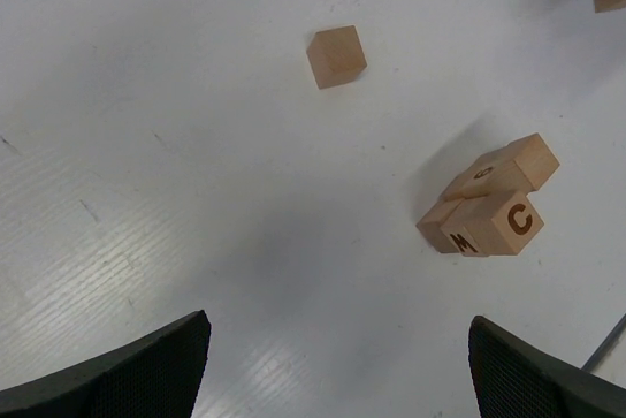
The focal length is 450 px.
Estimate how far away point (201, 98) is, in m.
0.31
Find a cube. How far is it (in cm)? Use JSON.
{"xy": [520, 167], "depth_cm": 30.9}
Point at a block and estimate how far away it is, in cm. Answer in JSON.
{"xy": [336, 55], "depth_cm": 30.9}
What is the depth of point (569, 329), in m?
0.42
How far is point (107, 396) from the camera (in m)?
0.09
